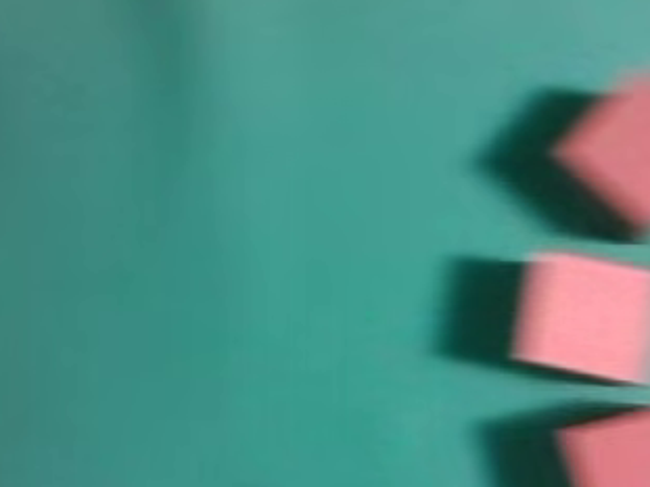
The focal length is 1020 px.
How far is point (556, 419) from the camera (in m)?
0.284
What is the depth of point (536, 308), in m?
0.258
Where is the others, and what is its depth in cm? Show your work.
Position in the image: (594, 318)
Edges: (580, 374), (603, 259)
Size in pixels = √((603 - 580)² + (374 - 259)²) = 117 px
True size ≈ 2.9 cm
Depth = focal length × true size / size in pixels = 1020 × 2.9 / 117 = 25.3 cm
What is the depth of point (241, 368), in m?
0.298
